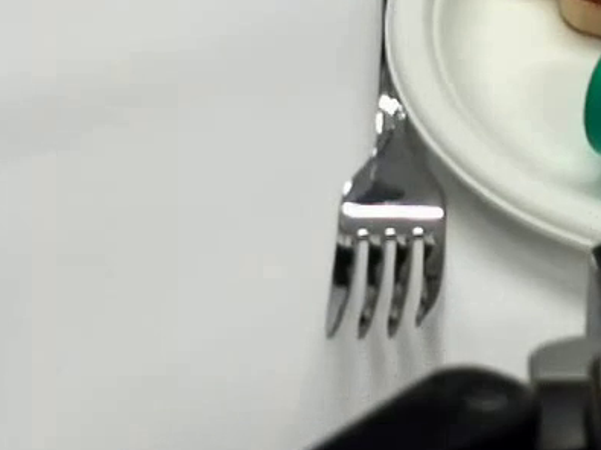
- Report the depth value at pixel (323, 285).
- 257 millimeters
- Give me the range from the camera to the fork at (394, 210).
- 261 millimeters
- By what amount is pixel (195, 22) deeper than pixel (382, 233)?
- 54 millimeters
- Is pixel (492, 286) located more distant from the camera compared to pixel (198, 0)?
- no
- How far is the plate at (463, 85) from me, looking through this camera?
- 281 millimeters
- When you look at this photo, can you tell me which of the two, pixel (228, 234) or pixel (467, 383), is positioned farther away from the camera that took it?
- pixel (228, 234)
